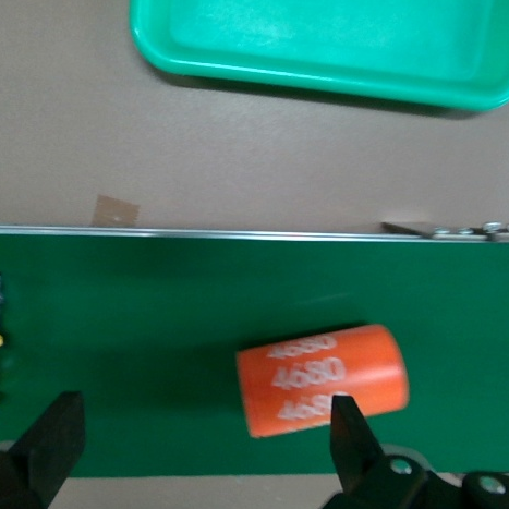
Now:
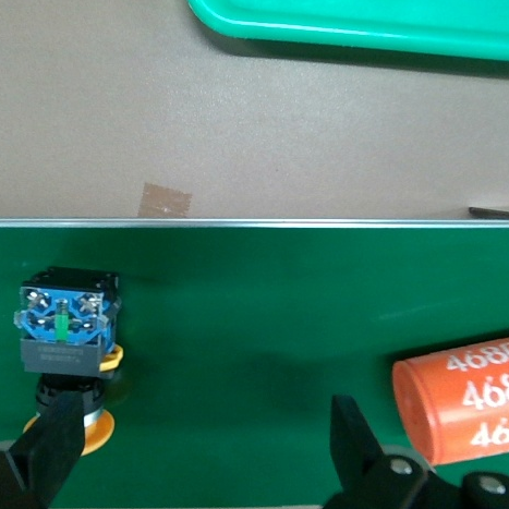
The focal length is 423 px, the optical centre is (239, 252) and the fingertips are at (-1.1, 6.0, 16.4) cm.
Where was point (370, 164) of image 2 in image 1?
[295, 182]
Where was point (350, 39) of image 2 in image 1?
[272, 78]
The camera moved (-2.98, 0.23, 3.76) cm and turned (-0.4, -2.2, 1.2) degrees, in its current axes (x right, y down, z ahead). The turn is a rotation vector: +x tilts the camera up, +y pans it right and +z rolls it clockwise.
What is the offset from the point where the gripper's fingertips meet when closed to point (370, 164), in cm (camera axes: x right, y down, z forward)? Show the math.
In image 1: (295, 182)
Lens distortion: small
Corrected for the turn = (295, 182) rotated by (0.4, 2.2, -1.2) degrees = (310, 177)
Shift in x = 310 − 370 = -60 px
Pixels from centre = 310 − 239 = 71 px
Depth = (focal length × move right − pixels from centre × move ahead) / shift = (423 × (-2.98) − 71 × 3.76) / (-60) = (-1260.54 − 266.96) / (-60) = -1527.5 / (-60) = 25.5 cm
Right of the camera = (x − centre x) × depth / focal length = (370 − 239) × 25.5 / 423 = 7.9 cm
Down from the camera = (y − centre y) × depth / focal length = (164 − 252) × 25.5 / 423 = -5.3 cm
Offset = (right, down, depth) − fingertips = (7.9, -5.3, 25.5) − (-1.1, 6.0, 16.4) = (9.0, -11.3, 9.1) cm
If I closed now, would that point be between the fingertips? no
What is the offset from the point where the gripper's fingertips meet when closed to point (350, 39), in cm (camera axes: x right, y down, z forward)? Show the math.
In image 1: (272, 78)
Lens distortion: small
Corrected for the turn = (272, 78) rotated by (0.4, 2.2, -1.2) degrees = (285, 73)
Shift in x = 285 − 350 = -65 px
Pixels from centre = 285 − 239 = 46 px
Depth = (focal length × move right − pixels from centre × move ahead) / shift = (423 × (-2.98) − 46 × 3.76) / (-65) = (-1260.54 − 172.96) / (-65) = -1433.5 / (-65) = 22.1 cm
Right of the camera = (x − centre x) × depth / focal length = (350 − 239) × 22.1 / 423 = 5.8 cm
Down from the camera = (y − centre y) × depth / focal length = (39 − 252) × 22.1 / 423 = -11.1 cm
Offset = (right, down, depth) − fingertips = (5.8, -11.1, 22.1) − (-1.1, 6.0, 16.4) = (6.9, -17.1, 5.7) cm
If I closed now, would that point be between the fingertips? no
